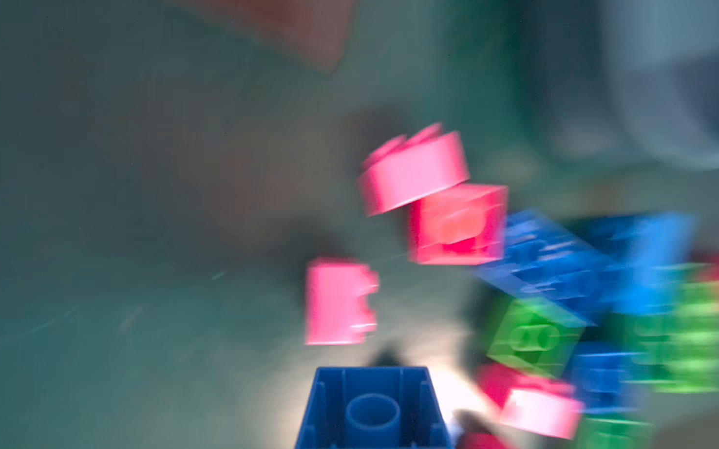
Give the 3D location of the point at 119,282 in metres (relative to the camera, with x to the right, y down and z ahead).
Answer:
(-0.109, 0.025, 0.151)

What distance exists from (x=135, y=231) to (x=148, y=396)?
7.4 cm

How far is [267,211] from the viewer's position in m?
0.161

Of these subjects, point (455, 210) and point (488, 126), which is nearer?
point (455, 210)

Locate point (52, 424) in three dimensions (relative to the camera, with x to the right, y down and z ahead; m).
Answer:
(-0.141, 0.086, 0.148)

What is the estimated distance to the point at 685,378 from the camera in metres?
0.183

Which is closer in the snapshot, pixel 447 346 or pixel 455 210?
pixel 455 210

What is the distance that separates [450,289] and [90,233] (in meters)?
0.174

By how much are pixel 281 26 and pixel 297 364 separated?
0.151m

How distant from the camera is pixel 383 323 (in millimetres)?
171

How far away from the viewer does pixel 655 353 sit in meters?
0.178

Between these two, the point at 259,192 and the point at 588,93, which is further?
the point at 259,192

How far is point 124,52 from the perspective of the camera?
0.492ft

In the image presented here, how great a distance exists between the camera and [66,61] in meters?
0.147

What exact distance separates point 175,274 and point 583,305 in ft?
0.683

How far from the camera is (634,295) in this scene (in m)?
0.163

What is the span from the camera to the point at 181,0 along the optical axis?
151 mm
